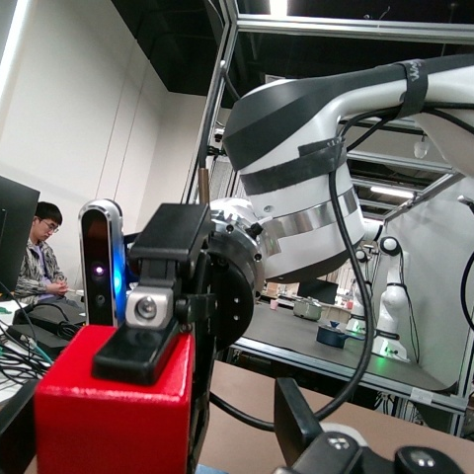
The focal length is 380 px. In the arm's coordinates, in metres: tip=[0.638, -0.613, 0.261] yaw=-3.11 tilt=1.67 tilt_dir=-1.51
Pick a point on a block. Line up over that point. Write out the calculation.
Block: at (114, 419)
Where the gripper would land: (161, 385)
Error right in the picture ≈ -0.013 m
Error up in the picture ≈ -0.049 m
Picture right, in the arm's axes = (cos(yaw), sin(yaw)) = (cos(-3.11), sin(-3.11)) = (-1.000, -0.032)
Picture up, in the arm's axes = (-sin(yaw), cos(yaw)) = (0.032, -1.000)
Move = error right × picture right + error up × picture up = -0.013 × (-1.000, -0.032) + (-0.049) × (0.032, -1.000) = (0.011, 0.049) m
New position = tip + move = (0.638, -0.613) + (0.011, 0.049) = (0.649, -0.564) m
Distance to move = √(0.011² + 0.049²) = 0.050 m
Lined up to begin with (within 0.02 m)? 0.050 ≥ 0.02, so no
